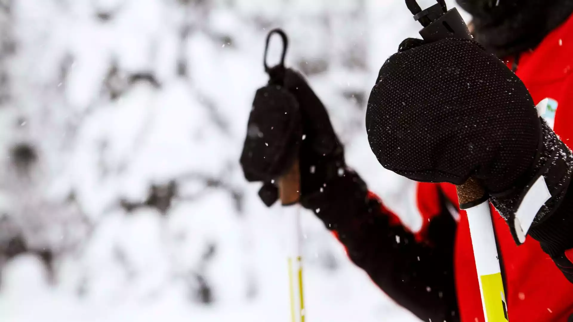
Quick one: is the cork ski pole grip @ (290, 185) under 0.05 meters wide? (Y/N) Y
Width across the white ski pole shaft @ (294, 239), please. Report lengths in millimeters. I'd estimate 15 millimeters.
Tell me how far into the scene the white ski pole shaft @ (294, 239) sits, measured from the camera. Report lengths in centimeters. Somewhere near 61.0 centimeters.
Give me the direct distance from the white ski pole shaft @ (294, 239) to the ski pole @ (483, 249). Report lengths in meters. Around 0.296 meters.
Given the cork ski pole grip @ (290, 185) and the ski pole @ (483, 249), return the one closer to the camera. The ski pole is nearer the lens.
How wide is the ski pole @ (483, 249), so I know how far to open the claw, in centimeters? Maybe 1.7 centimeters.
